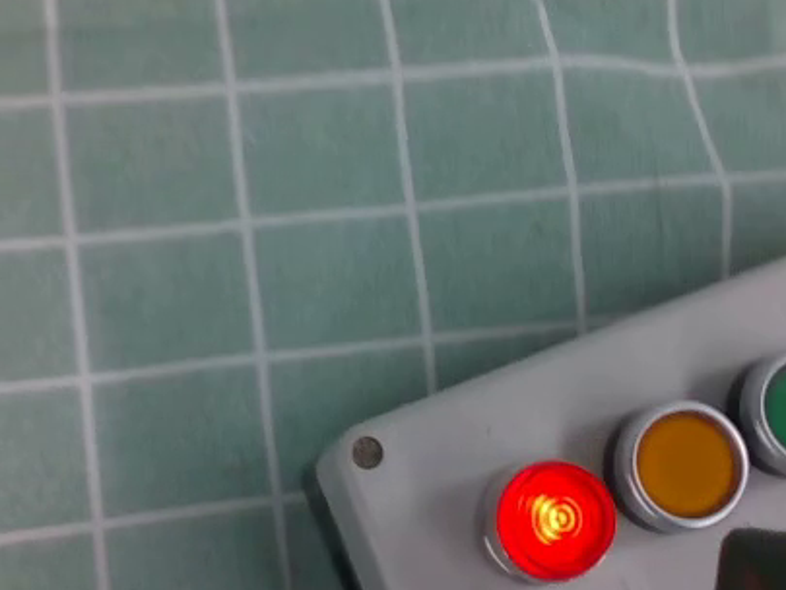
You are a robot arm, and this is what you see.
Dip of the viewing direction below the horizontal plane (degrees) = 70 deg
